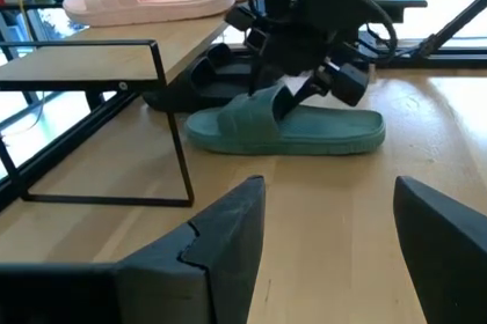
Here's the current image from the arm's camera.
How far across, left or right, is the green slide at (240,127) from the jaws, in cm? Roughly is fine.
Answer: 8 to the left
Would the hand remain short of the green slide following a 60 cm forward move along its axis? (Y/N)
Answer: N
